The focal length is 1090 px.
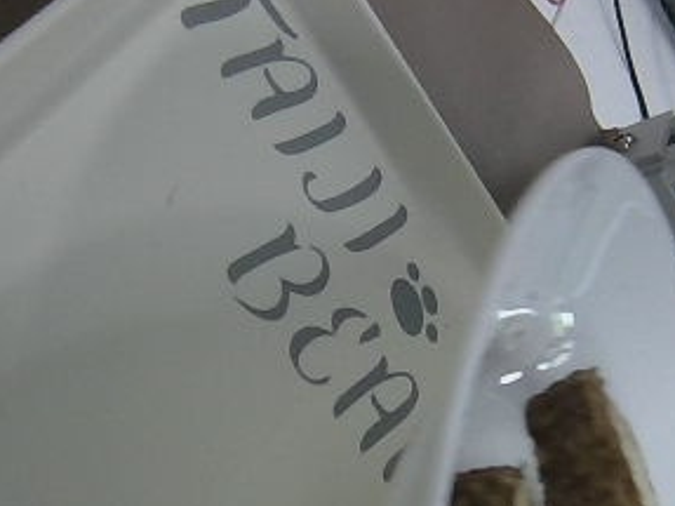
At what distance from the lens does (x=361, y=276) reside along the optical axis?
0.874 ft

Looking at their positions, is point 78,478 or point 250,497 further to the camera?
point 250,497

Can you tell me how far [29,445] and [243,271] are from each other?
67 millimetres

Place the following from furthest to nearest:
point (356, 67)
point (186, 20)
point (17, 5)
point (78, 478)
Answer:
point (356, 67)
point (186, 20)
point (17, 5)
point (78, 478)

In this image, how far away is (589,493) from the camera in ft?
0.57

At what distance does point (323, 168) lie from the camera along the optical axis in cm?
26.7

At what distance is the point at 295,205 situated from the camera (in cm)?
25.6

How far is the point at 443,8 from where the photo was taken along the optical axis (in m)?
0.33

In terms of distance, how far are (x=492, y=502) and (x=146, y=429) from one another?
0.07 metres

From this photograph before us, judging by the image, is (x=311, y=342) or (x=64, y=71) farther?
(x=311, y=342)

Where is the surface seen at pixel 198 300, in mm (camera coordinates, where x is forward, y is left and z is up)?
(225, 29, -10)

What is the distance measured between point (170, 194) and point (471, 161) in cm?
11.9

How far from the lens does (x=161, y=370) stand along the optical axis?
213 mm

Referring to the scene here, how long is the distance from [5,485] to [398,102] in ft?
0.50

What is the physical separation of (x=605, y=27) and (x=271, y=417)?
1.667 feet

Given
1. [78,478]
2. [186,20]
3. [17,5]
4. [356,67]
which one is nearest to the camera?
[78,478]

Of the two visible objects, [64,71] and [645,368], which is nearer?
[64,71]

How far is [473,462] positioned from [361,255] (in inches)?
3.58

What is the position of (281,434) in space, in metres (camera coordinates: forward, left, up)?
(0.232, 0.012, -0.039)

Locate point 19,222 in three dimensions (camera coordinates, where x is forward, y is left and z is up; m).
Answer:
(0.199, 0.057, 0.005)

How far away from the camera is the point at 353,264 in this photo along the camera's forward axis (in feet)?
0.87

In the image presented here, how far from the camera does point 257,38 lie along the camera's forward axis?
10.31 inches

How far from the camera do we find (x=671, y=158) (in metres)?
0.36
